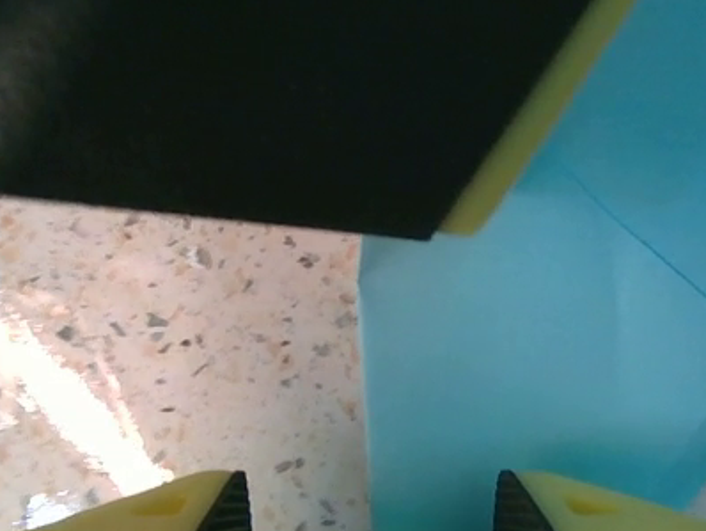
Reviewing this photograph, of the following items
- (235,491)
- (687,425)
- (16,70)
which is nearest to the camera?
(16,70)

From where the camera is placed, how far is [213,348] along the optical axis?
126 millimetres

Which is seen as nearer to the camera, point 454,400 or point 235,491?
point 235,491

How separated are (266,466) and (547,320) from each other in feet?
0.18

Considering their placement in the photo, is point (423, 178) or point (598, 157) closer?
point (423, 178)

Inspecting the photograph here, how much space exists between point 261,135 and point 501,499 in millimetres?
68

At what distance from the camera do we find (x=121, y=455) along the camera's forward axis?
12.6cm

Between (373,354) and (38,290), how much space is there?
65 millimetres

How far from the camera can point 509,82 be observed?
0.05 meters

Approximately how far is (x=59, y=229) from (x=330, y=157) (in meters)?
0.10

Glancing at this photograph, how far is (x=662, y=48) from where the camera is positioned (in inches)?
4.71

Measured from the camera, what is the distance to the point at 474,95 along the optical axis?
4.9cm

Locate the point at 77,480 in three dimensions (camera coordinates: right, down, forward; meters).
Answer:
(-0.050, 0.039, 0.126)

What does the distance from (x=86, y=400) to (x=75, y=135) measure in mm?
104

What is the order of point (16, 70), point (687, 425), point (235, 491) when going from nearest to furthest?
point (16, 70)
point (235, 491)
point (687, 425)

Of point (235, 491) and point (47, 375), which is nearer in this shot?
point (235, 491)

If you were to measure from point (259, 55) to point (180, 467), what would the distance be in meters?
0.10

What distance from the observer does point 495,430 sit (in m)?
0.12

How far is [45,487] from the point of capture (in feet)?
0.42

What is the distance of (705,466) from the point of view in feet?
0.37

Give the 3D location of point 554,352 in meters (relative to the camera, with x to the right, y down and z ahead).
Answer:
(0.034, 0.015, 0.117)

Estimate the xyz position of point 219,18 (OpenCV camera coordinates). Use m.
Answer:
(-0.007, -0.013, 0.037)

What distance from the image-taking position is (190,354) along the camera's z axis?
0.13 m
